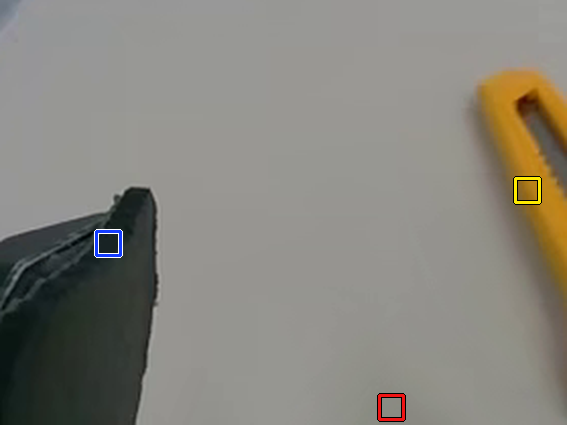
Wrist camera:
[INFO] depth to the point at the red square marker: 0.169 m
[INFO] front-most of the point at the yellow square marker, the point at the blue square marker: the point at the blue square marker
